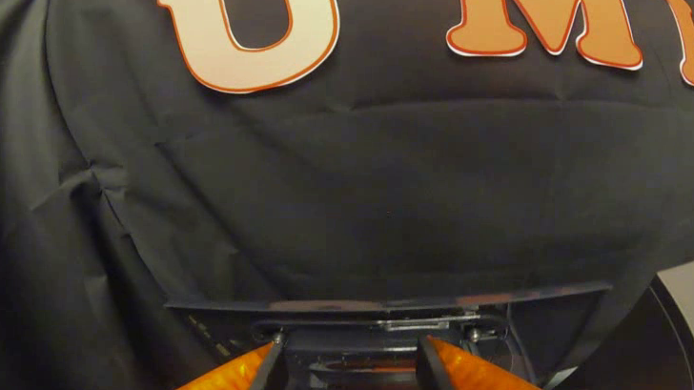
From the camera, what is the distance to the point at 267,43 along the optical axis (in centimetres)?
40.6

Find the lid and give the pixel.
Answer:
[388,301]

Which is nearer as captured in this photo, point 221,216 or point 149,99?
point 149,99

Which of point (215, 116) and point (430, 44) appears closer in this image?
point (430, 44)

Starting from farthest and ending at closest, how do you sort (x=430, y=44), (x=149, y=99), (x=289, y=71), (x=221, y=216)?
(x=221, y=216)
(x=149, y=99)
(x=289, y=71)
(x=430, y=44)

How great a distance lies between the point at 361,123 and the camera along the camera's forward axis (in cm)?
45.3

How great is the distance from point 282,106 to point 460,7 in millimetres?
314

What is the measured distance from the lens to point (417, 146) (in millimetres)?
457

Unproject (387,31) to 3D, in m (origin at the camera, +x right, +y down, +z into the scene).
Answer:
(0.054, -0.258, 0.372)

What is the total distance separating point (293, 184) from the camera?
21.03 inches

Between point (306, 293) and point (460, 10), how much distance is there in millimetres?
691

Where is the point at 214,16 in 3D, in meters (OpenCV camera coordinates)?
(-0.208, -0.332, 0.388)

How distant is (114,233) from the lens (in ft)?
1.694

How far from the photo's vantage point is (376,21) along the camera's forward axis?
0.366 m

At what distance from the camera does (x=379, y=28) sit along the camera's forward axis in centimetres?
37.0

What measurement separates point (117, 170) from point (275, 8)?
450 mm

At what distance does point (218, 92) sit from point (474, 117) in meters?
0.403

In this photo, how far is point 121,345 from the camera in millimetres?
492
